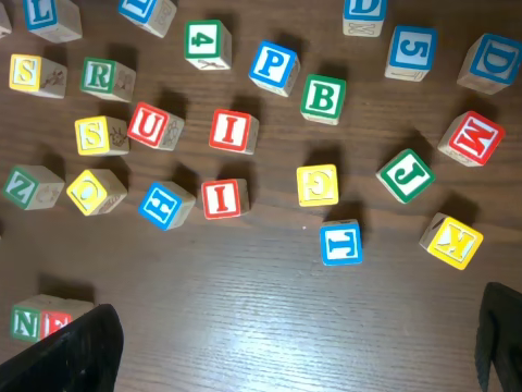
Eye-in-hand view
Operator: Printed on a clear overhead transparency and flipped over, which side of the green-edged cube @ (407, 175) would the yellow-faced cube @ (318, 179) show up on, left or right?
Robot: right
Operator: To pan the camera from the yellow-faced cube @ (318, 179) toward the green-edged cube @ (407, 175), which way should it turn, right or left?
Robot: right
